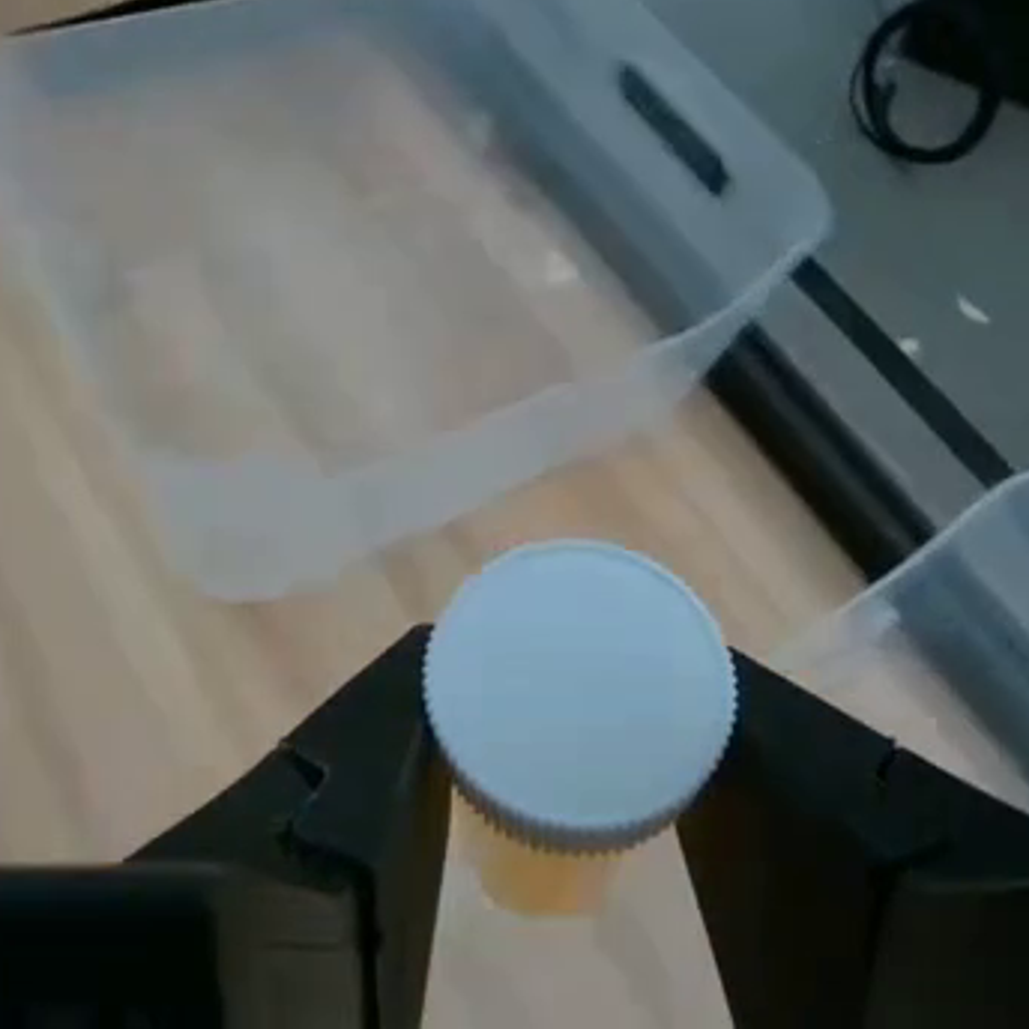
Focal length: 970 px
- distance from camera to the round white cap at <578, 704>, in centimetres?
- It's roughly 7.6 cm from the lens.
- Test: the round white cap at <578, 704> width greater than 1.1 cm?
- yes
